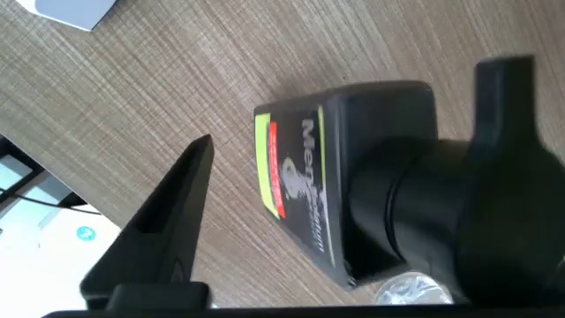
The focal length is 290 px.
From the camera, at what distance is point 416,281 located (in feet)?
0.704

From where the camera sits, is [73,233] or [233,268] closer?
[233,268]

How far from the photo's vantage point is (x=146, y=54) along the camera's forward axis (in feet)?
0.501

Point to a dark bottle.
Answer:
(308, 177)

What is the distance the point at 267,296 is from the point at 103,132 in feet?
0.515

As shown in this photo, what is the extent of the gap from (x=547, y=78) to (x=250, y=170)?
0.643 feet

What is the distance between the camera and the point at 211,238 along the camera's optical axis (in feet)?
0.634

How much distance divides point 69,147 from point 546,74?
0.291 m

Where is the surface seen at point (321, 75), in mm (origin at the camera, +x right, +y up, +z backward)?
(23, 47, -166)

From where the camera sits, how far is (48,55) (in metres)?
0.148

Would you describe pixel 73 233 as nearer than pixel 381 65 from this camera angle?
No

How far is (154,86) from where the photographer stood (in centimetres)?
15.8

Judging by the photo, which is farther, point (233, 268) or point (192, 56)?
point (233, 268)

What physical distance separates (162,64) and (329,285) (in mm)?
188

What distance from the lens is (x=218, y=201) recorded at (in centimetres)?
18.5

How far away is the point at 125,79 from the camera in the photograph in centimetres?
15.6

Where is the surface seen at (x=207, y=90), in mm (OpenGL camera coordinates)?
(-41, 38, -162)

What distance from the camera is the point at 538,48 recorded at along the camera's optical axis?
0.174 metres
